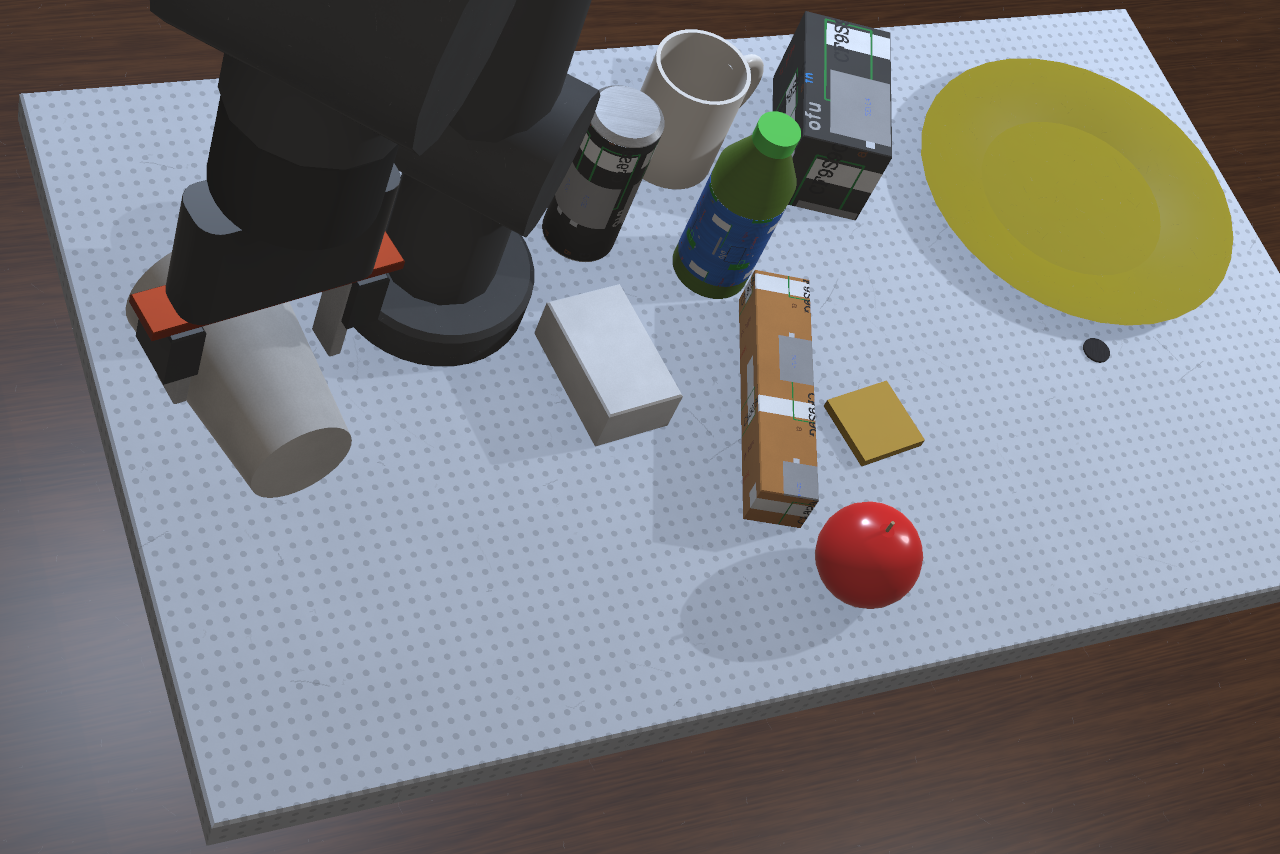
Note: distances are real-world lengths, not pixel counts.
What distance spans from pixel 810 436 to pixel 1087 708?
4.013 ft

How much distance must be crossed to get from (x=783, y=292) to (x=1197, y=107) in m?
1.88

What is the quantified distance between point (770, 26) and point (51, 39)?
3.274 feet

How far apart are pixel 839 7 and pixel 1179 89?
546 millimetres

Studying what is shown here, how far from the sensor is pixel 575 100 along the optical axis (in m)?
1.25

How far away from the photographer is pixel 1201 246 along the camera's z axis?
1.64m

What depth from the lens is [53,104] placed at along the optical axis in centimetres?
142.0

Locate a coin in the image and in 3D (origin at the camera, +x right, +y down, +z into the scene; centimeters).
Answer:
(1096, 350), at (34.1, -5.7, 156.2)

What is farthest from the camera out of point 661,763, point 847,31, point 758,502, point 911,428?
point 661,763

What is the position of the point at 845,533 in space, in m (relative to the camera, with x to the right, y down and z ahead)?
(0.132, 0.068, 1.339)

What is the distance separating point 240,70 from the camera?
2.608 feet

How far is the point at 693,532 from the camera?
4.512 ft

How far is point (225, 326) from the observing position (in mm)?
956

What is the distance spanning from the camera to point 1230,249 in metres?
1.64

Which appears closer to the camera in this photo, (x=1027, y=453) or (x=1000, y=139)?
(x=1027, y=453)

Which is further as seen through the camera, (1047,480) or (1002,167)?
(1002,167)

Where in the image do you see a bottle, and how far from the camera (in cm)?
(739, 209), 140.9 cm

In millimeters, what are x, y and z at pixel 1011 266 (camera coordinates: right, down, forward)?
(279, -120, 1569)

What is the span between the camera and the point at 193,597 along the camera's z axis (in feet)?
4.10
